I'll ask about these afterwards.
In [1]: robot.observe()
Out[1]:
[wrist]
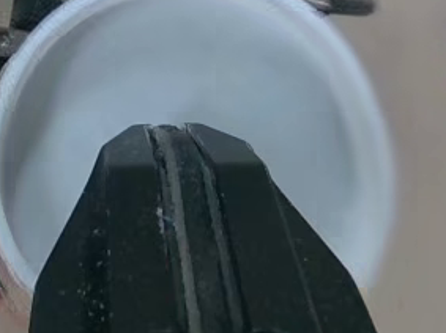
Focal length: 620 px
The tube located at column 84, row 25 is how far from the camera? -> 96 mm
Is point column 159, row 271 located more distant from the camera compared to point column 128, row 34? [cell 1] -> nope
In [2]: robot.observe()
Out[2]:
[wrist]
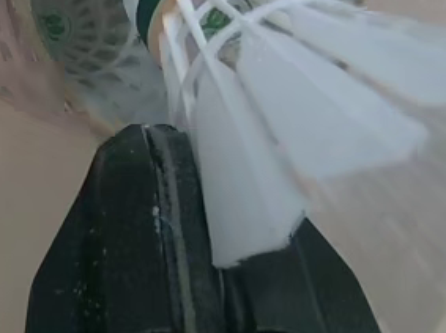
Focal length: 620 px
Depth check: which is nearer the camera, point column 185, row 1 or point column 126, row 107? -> point column 185, row 1
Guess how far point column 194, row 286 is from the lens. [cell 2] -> 62 mm
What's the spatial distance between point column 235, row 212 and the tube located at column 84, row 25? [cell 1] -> 44 mm
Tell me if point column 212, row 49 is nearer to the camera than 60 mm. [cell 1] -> nope
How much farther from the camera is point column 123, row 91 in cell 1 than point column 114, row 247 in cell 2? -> 41 mm
